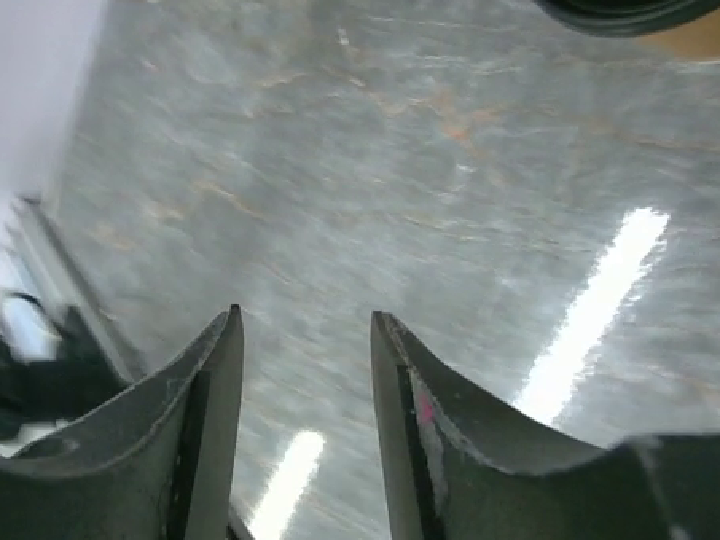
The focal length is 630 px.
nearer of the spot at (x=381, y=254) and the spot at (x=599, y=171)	The spot at (x=599, y=171)
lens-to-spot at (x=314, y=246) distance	397 mm
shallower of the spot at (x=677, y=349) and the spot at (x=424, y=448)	The spot at (x=424, y=448)
